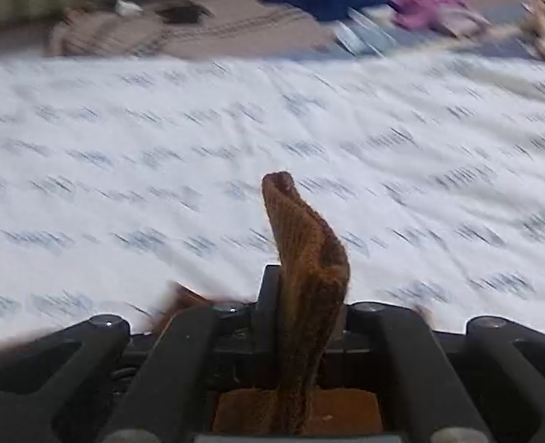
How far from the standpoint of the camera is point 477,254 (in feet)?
1.234

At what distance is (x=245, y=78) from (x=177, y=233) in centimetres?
24.7

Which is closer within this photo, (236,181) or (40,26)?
(236,181)

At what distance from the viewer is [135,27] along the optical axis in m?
1.005

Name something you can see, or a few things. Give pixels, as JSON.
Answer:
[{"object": "sleeve cuff", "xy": [304, 246]}]

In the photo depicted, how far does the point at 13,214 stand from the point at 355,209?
0.863ft

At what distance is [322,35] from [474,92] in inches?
18.75

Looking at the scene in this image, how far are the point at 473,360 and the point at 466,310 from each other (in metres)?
0.259

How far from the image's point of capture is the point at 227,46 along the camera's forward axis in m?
0.937

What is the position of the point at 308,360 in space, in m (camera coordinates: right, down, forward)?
(0.006, 0.026, 0.103)

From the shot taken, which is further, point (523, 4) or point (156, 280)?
point (523, 4)

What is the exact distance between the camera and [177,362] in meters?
0.084

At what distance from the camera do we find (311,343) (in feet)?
0.336

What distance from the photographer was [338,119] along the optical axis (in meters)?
0.526

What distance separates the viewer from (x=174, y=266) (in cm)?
36.4

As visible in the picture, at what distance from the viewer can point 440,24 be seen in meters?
1.030

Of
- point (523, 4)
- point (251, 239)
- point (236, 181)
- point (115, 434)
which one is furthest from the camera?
point (523, 4)

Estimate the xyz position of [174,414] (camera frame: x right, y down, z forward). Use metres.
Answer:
(-0.013, 0.025, 0.069)
